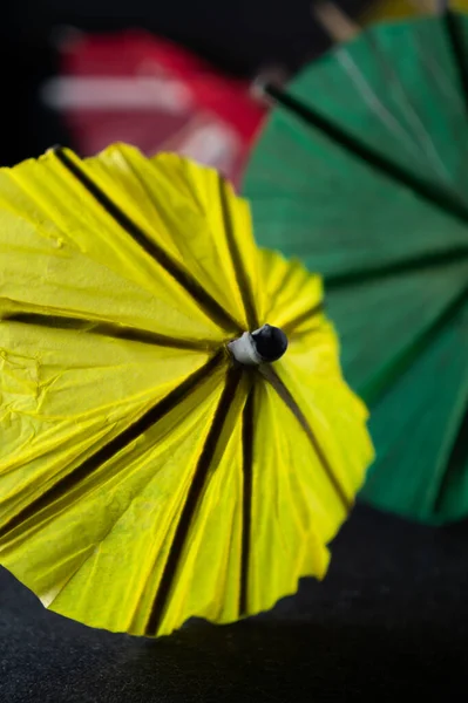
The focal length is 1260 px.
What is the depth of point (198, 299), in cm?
18.1
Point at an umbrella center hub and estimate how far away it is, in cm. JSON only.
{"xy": [259, 346], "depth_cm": 17.5}
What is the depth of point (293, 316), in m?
0.197
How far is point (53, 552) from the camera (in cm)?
17.3
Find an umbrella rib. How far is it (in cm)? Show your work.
Position in the image: (192, 503)
Endpoints: (148, 634), (237, 367)
Span in the image = √((237 - 148)² + (634 - 367)²) = 281 px
Physical span ≈ 4.0 cm
Depth = focal length · physical span / span in the image = 1260 · 4.0 / 281 = 17.9 cm
